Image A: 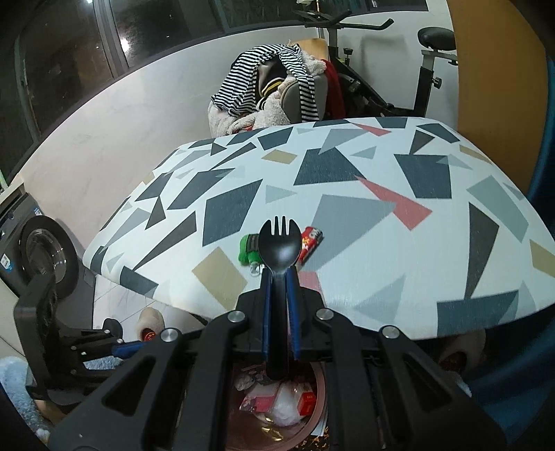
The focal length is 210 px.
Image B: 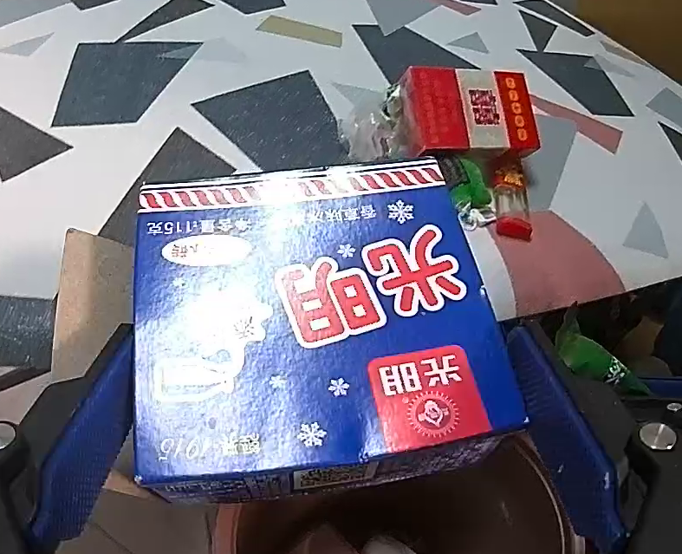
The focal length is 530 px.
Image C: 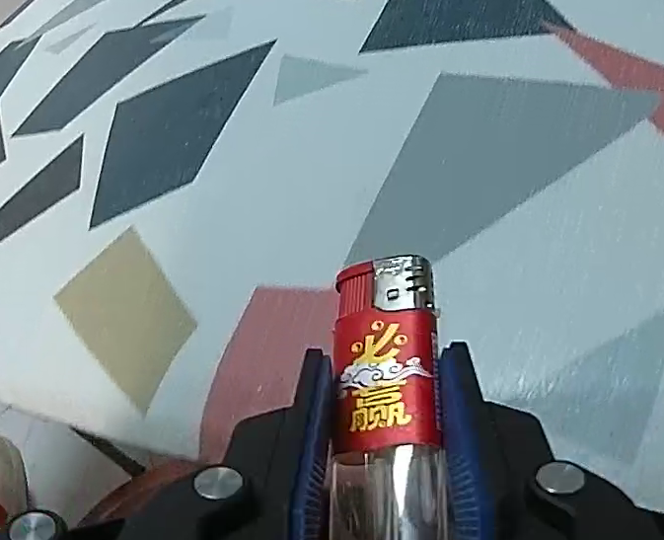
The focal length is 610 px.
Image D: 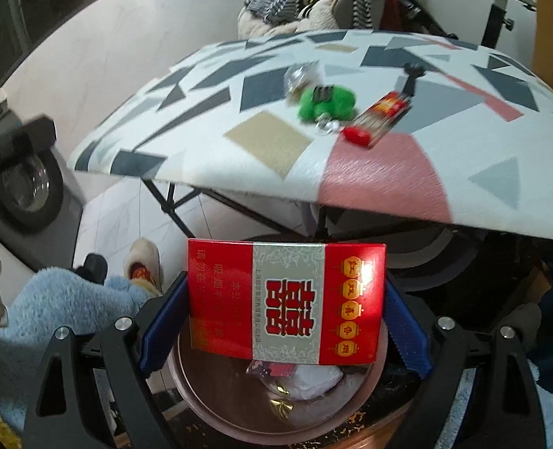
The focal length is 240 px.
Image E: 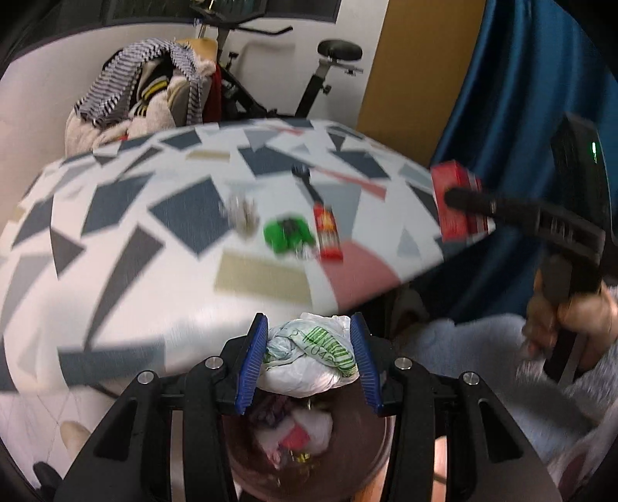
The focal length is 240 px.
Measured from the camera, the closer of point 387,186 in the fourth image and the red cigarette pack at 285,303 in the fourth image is the red cigarette pack at 285,303 in the fourth image.
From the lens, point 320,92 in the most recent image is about 110.4cm away.
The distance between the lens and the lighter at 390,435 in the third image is 11.3cm.
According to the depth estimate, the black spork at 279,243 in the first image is 14.3cm from the camera.
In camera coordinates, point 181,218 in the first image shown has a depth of 36.7cm.
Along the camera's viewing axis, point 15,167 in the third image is 36.3cm out.
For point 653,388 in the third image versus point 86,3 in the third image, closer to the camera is point 653,388 in the third image.
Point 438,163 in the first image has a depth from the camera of 29.5cm.
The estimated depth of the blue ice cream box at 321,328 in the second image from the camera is 11.8cm.
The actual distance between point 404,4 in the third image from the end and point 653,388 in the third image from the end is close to 28.6cm.
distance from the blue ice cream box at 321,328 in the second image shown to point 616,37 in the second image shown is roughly 85.5cm
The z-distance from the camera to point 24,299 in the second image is 22.7cm.
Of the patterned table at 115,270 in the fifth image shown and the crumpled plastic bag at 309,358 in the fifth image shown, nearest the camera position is the crumpled plastic bag.
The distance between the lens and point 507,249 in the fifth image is 37.8cm.
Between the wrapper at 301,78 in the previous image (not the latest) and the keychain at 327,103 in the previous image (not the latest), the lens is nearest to the keychain.
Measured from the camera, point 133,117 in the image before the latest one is 34.4cm away.
